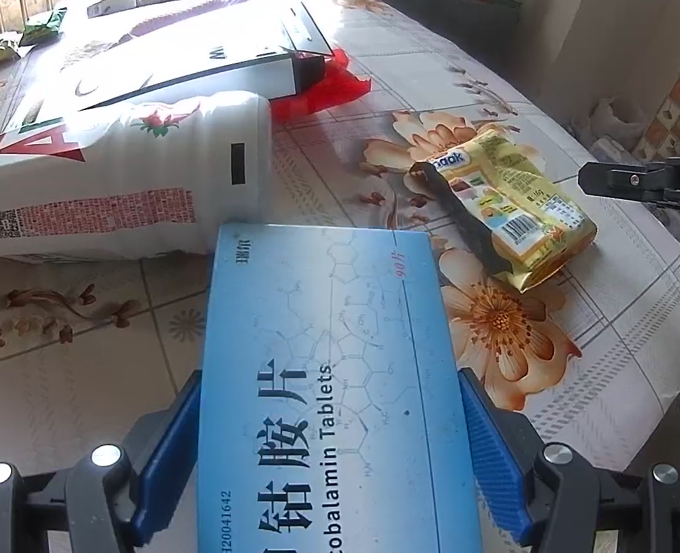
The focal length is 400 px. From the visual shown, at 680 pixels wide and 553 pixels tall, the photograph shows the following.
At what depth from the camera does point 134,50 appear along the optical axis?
19.3 centimetres

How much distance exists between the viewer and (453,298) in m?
0.175

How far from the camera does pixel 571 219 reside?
17.9cm

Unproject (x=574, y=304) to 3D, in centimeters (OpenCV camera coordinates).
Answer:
(12.2, 1.4, 18.3)

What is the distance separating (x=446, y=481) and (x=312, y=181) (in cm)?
16.1

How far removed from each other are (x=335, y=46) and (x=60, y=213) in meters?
0.296

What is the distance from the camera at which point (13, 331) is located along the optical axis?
5.09 inches

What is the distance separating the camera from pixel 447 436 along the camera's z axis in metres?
0.094

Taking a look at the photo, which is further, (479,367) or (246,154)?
(479,367)

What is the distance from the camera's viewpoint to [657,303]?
193 mm

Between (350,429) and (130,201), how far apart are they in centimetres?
9.9

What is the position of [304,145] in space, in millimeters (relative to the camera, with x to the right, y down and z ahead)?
(-21, -76, 225)

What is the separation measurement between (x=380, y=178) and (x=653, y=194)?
0.496 ft

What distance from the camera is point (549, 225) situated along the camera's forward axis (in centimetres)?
17.6

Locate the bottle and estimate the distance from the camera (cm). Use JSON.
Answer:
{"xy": [95, 185], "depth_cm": 11.6}

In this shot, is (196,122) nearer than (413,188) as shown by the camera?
Yes

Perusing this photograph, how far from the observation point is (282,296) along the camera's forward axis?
111mm

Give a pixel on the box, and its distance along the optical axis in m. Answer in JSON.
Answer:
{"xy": [331, 420], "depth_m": 0.093}

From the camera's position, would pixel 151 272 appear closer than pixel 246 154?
No
